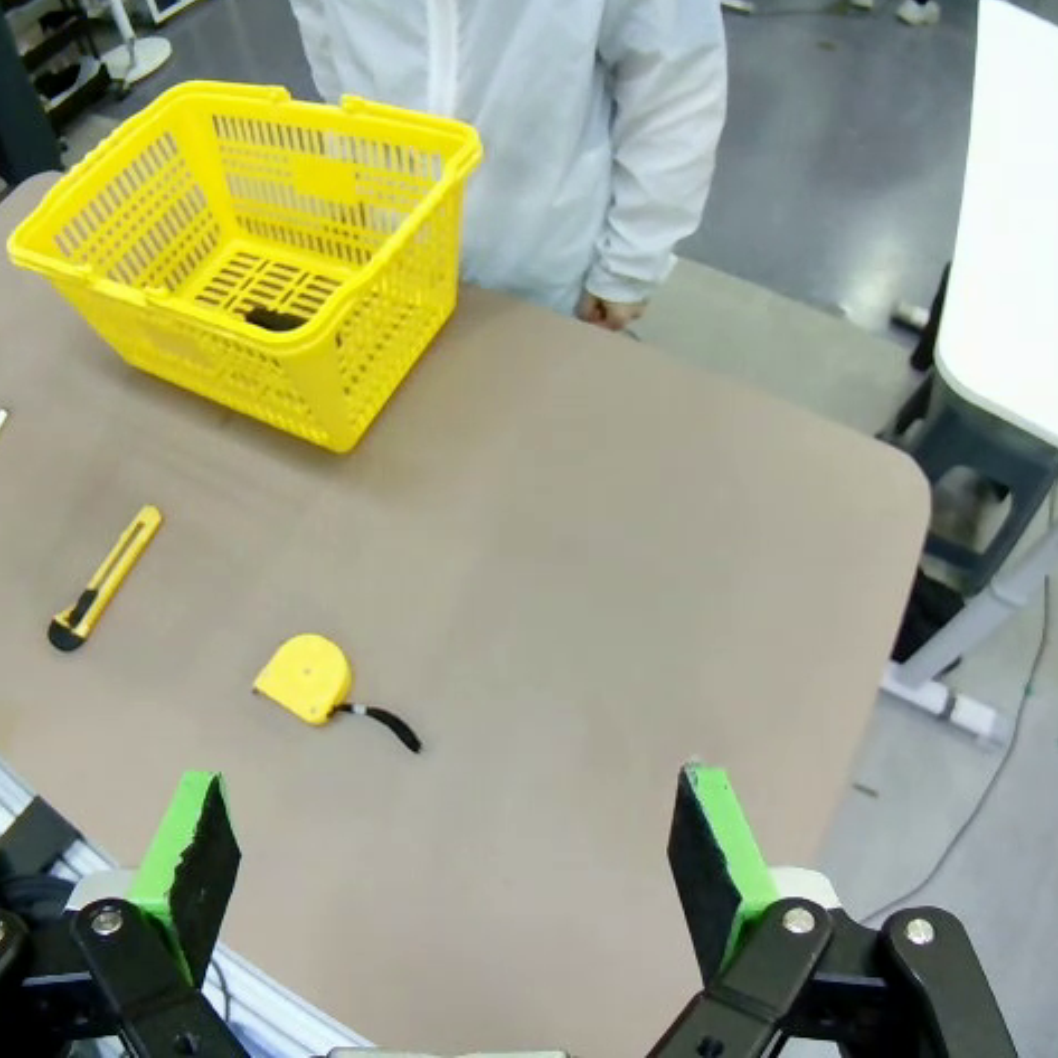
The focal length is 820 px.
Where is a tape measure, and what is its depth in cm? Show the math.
Pixel: (307, 676)
Edge pixels: (276, 654), (420, 746)
Size in pixels = √((420 - 276)² + (746 - 654)²) = 171 px
Actual size ≈ 12.2 cm
Depth = focal length · actual size / size in pixels = 820 · 12.2 / 171 = 58.5 cm
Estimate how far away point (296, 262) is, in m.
0.79
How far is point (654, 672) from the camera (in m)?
0.56
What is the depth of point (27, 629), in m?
0.64
